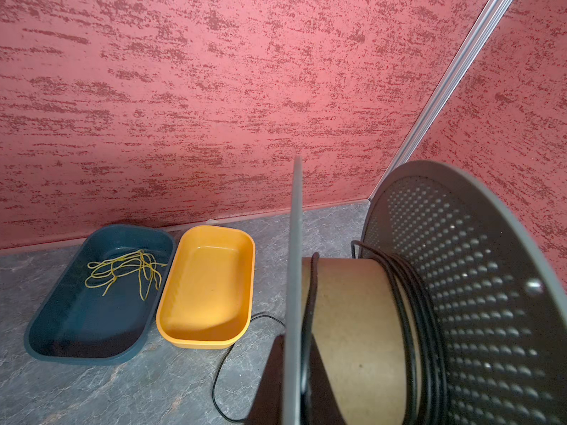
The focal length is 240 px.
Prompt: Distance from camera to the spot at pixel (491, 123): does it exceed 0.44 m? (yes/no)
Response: Yes.

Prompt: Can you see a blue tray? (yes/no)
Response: Yes.

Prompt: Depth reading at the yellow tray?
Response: Roughly 0.537 m.

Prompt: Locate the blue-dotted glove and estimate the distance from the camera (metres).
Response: No blue-dotted glove in this image.

